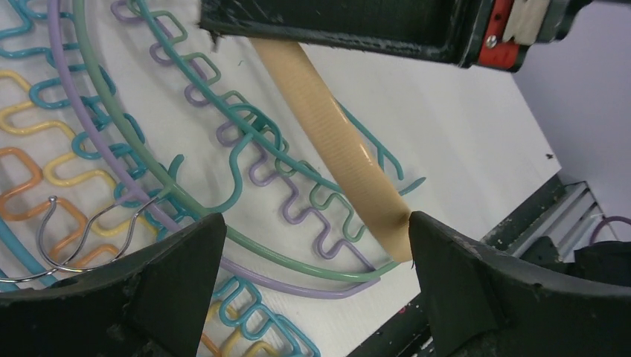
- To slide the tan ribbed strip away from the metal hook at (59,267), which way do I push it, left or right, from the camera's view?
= right
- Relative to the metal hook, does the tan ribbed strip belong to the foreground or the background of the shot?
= the foreground
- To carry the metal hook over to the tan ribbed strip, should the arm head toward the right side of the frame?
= yes
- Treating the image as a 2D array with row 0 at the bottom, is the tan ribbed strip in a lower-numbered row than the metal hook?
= no
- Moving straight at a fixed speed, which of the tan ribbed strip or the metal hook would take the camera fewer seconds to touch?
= the tan ribbed strip
